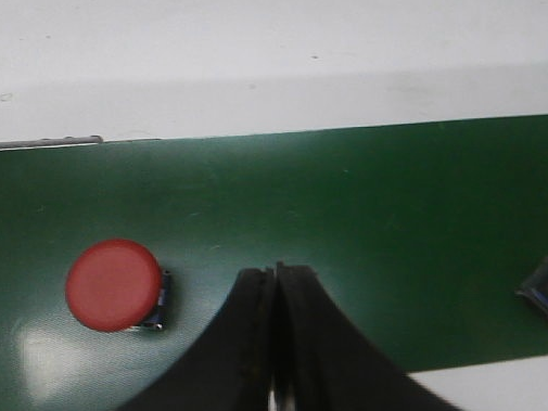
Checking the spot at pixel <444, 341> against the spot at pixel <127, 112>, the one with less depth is the spot at pixel <444, 341>.
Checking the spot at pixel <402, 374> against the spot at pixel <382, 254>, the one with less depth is the spot at pixel <402, 374>.
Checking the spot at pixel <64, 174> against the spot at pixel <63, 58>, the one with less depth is the spot at pixel <64, 174>.
